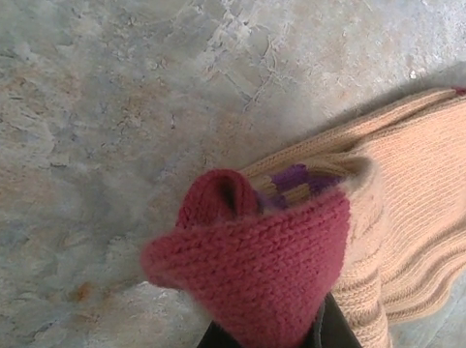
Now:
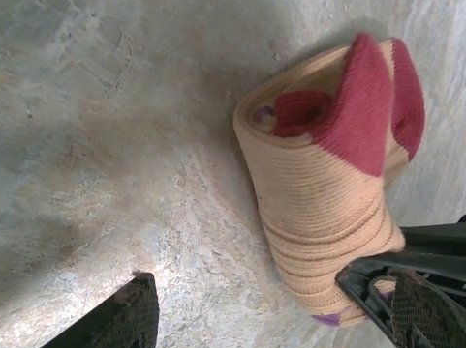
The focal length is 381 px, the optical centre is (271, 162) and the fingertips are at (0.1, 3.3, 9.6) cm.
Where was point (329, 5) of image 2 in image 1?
out of view
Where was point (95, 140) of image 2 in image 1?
[227, 154]
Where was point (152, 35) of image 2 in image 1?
[297, 46]
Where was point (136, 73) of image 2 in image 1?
[275, 87]
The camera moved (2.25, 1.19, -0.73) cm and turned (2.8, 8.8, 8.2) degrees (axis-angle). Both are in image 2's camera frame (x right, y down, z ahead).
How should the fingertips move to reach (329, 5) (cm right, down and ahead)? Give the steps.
Same point in image 1: out of view, so can't triangulate
Depth by eye ≈ 17.0 cm
Right of the camera = (x - centre x) · depth / focal length = (329 - 271) · 17.0 / 381 = 2.6 cm
Down from the camera = (y - centre y) · depth / focal length = (5 - 162) · 17.0 / 381 = -7.0 cm
Offset = (right, down, depth) - fingertips = (2.6, -7.0, 17.0) - (0.1, 3.3, 9.6) = (2.5, -10.3, 7.4) cm
Would closing now pinch that exact spot? no
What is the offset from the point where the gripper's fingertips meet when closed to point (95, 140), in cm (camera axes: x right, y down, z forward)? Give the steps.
Same point in image 1: (227, 154)
Lens distortion: small
Corrected for the turn = (227, 154) rotated by (-2.8, -8.8, -8.2) degrees = (167, 183)
Parallax in x = 167 - 95 = 72 px
Pixels from centre = 167 - 271 = -104 px
Depth = (focal length · move right - pixels from centre · move ahead) / parallax = (381 · 2.25 - (-104) · (-0.73)) / 72 = (857.25 - 75.92) / 72 = 781.33 / 72 = 10.9 cm
Right of the camera = (x - centre x) · depth / focal length = (95 - 271) · 10.9 / 381 = -5.0 cm
Down from the camera = (y - centre y) · depth / focal length = (140 - 162) · 10.9 / 381 = -0.6 cm
Offset = (right, down, depth) - fingertips = (-5.0, -0.6, 10.9) - (0.1, 3.3, 9.6) = (-5.1, -3.9, 1.3) cm
Would closing now pinch that exact spot? no
